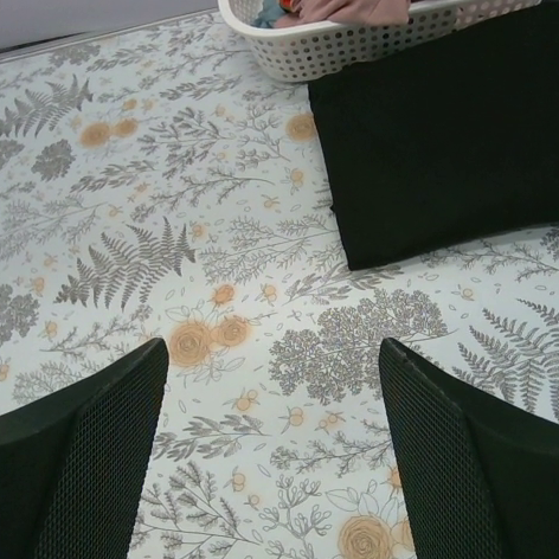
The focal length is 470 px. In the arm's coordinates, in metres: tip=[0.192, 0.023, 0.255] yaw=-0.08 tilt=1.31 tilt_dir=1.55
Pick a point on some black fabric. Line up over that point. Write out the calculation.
Black fabric: at (471, 135)
Where the gripper would land: (340, 441)
Gap right in the picture ≈ 0.135 m
Gap up in the picture ≈ 0.255 m
Picture right, in the arm's axes = (cos(yaw), sin(yaw)) = (cos(-0.08), sin(-0.08)) = (0.997, -0.080)
Picture up, in the arm's axes = (-sin(yaw), cos(yaw)) = (0.080, 0.997)
Move = gap right * picture right + gap up * picture up = 0.135 * (0.997, -0.080) + 0.255 * (0.080, 0.997) = (0.155, 0.243) m
Goal = tip + move = (0.192, 0.023) + (0.155, 0.243) = (0.347, 0.266) m
Distance to move = sqrt(0.155^2 + 0.243^2) = 0.288 m
Already lined up (within 0.02 m)? 0.288 >= 0.02, so no
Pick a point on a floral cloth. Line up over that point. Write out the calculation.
Floral cloth: at (114, 192)
Where the gripper would land: (340, 441)
Gap right in the picture ≈ -0.240 m
Gap up in the picture ≈ 0.275 m
Picture right, in the arm's axes = (cos(yaw), sin(yaw)) = (cos(-0.08), sin(-0.08)) = (0.997, -0.080)
Picture up, in the arm's axes = (-sin(yaw), cos(yaw)) = (0.080, 0.997)
Move = gap right * picture right + gap up * picture up = -0.240 * (0.997, -0.080) + 0.275 * (0.080, 0.997) = (-0.217, 0.293) m
Goal = tip + move = (0.192, 0.023) + (-0.217, 0.293) = (-0.025, 0.316) m
Distance to move = sqrt((-0.217)^2 + 0.293^2) = 0.365 m
Already lined up (within 0.02 m)? 0.365 >= 0.02, so no
